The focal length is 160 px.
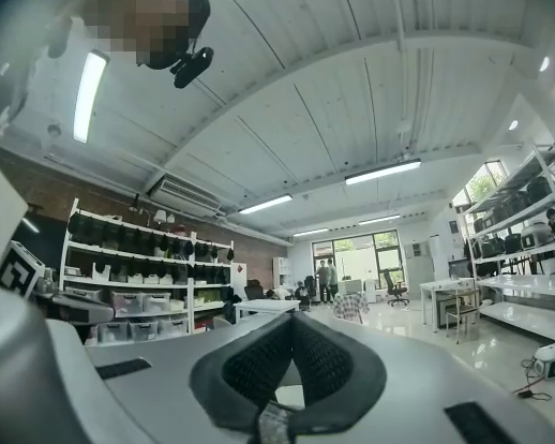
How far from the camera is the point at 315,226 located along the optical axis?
3999 millimetres

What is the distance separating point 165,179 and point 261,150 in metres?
1.326

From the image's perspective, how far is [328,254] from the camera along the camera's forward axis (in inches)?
157.51

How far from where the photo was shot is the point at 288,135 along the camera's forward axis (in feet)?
5.388

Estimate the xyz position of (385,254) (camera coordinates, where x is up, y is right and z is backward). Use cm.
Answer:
(-81.7, 269.9, -348.0)

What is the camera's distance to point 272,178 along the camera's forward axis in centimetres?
238.0

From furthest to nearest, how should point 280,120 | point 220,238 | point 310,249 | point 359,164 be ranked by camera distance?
point 310,249
point 220,238
point 359,164
point 280,120

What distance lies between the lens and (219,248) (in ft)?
9.061

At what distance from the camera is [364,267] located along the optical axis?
359.1 cm

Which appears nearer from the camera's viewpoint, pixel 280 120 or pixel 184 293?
pixel 280 120

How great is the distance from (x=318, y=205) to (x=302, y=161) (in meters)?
1.353

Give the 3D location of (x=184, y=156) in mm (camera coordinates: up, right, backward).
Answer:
(829, -1178, -1858)

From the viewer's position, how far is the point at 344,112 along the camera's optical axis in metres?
1.312

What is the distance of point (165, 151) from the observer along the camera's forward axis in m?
1.693

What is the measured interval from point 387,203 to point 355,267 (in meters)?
1.788

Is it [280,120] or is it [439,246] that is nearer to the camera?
[280,120]

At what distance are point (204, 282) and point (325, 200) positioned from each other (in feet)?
8.386

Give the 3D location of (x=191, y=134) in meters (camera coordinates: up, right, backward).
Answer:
(0.901, -0.906, -1.492)

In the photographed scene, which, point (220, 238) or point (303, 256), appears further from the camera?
point (303, 256)

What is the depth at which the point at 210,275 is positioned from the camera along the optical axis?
8.159ft

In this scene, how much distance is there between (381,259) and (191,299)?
413.1 centimetres

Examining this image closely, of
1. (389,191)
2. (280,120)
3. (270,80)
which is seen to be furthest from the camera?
(389,191)

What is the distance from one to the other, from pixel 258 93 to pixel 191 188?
1.708 metres
